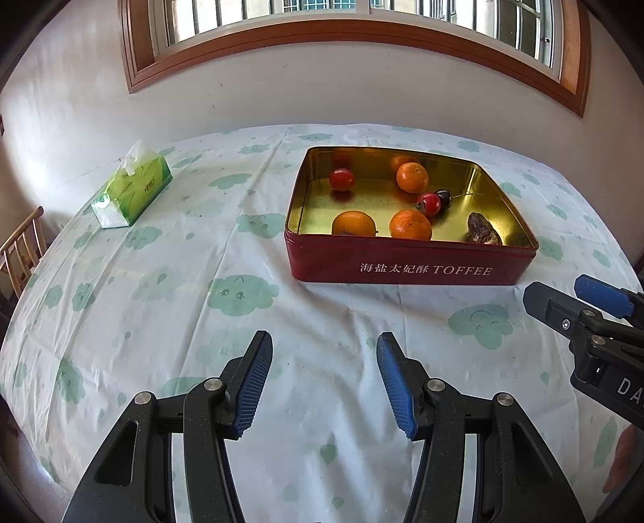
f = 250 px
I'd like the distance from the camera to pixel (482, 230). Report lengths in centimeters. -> Approximately 21.0 cm
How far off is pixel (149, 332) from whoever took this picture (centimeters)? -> Approximately 17.9 cm
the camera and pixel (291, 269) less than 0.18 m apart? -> No
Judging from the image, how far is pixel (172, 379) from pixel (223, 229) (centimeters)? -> Approximately 17.2 cm
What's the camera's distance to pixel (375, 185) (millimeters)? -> Approximately 313 mm
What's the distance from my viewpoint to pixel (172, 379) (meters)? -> Approximately 0.153 m
